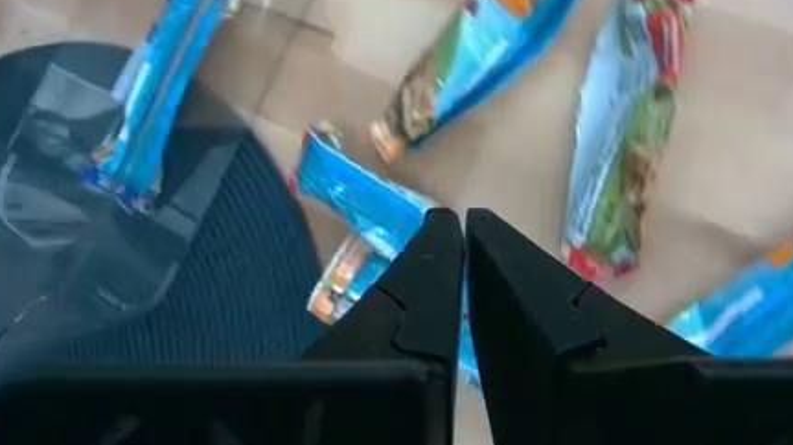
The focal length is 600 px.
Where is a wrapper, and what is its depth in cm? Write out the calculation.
Position in the image: (503, 28)
Edges: (451, 17), (512, 78)
Apparent size = √((512 - 451)² + (78 - 17)²) = 86 px
Physical size ≈ 4.0 cm
Depth = focal length × physical size / apparent size = 600 × 4.0 / 86 = 27.9 cm
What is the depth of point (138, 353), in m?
0.323
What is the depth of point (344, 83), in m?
0.311
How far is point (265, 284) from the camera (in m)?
0.306
